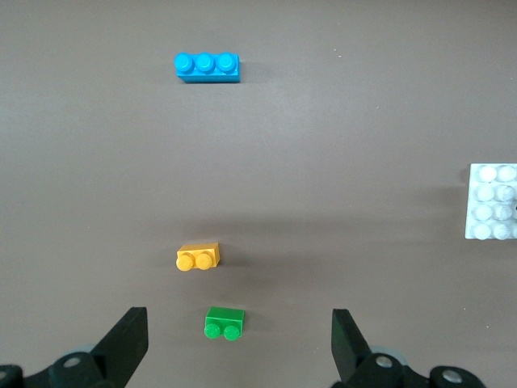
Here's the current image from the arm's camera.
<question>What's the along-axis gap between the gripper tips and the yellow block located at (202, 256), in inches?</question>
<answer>Close to 12.9 in.</answer>
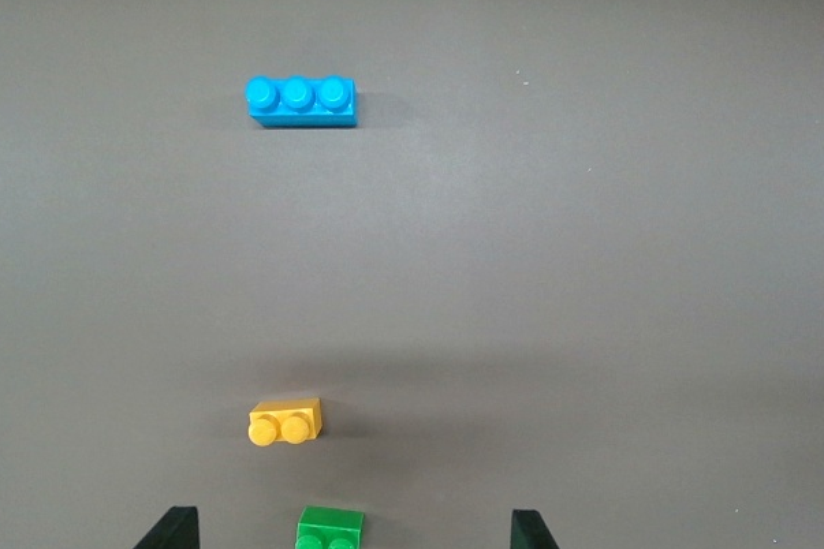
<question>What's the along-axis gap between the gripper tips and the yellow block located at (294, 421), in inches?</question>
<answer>Close to 12.9 in.</answer>
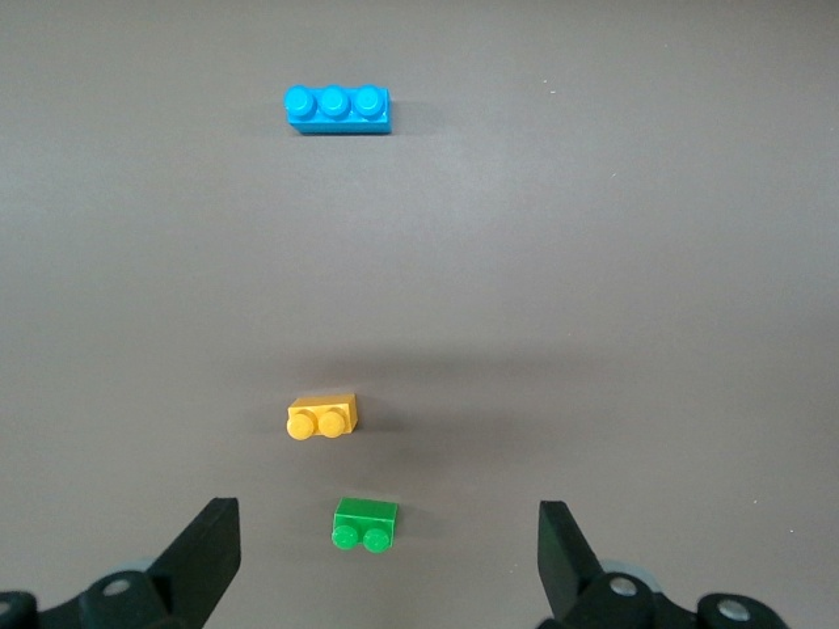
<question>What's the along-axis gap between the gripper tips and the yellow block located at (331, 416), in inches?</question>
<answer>Close to 12.9 in.</answer>
